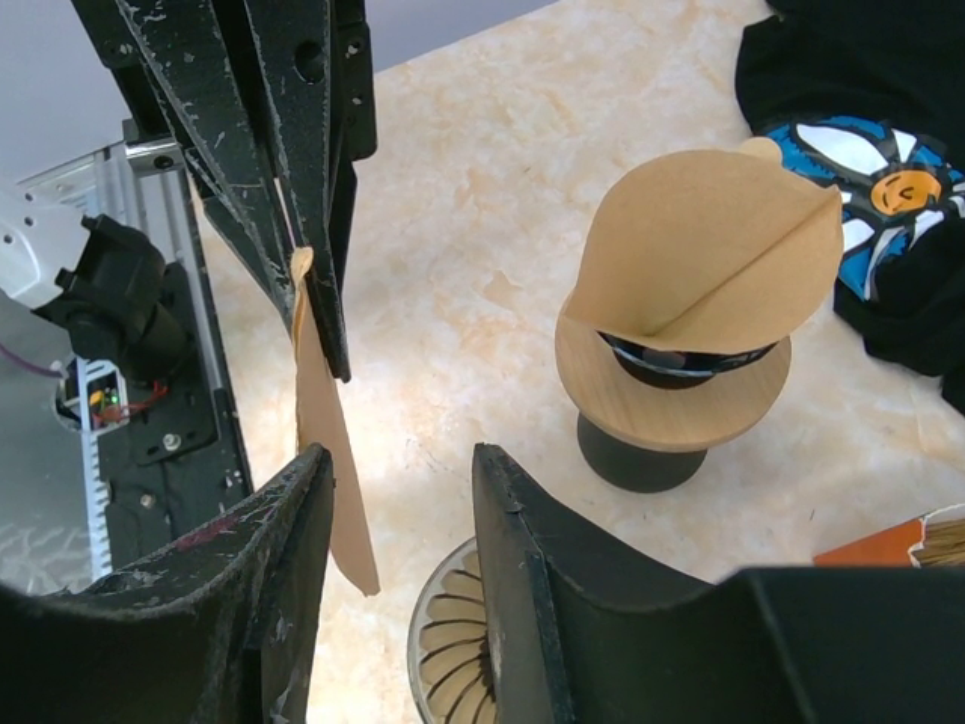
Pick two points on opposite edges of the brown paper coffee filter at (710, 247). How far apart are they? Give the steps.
Physical span ≈ 9.7 cm
Edge pixels: (597, 211), (831, 286)
Apparent span = √((831 - 597)² + (286 - 211)²) = 246 px
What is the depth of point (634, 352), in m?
0.290
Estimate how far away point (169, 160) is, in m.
0.206
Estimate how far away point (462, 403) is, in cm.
51.3
